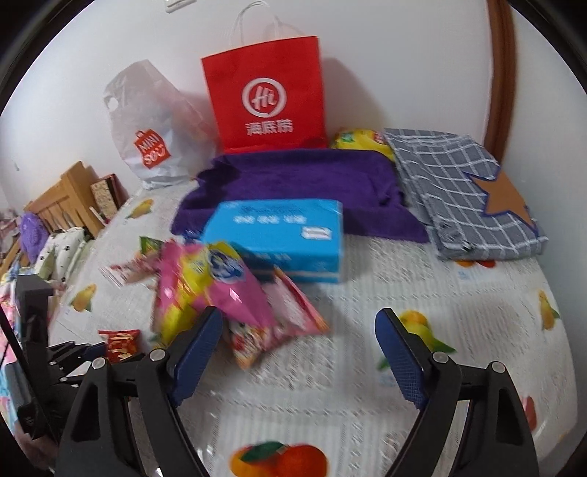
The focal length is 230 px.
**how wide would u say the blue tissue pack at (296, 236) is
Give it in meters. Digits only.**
0.091

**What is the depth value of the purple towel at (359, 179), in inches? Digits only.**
15.0

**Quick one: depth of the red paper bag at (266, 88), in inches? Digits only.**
13.5

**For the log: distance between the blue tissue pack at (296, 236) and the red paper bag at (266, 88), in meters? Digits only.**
0.318

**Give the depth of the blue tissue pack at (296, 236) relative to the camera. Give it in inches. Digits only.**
8.8

